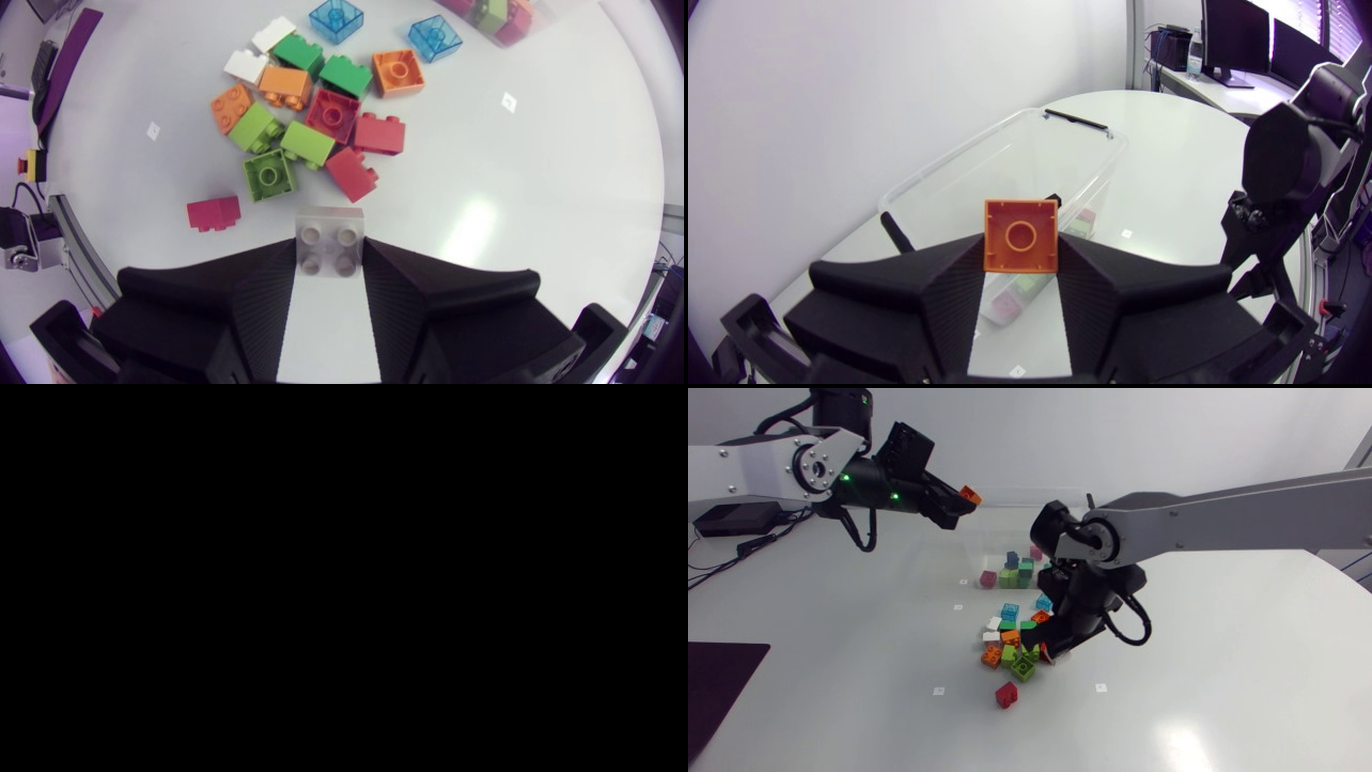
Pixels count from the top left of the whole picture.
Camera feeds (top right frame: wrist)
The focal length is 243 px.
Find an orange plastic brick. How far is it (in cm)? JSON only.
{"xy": [1021, 237], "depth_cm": 10.5}
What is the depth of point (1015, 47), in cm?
65.5
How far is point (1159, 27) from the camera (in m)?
1.044
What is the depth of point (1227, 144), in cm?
52.0
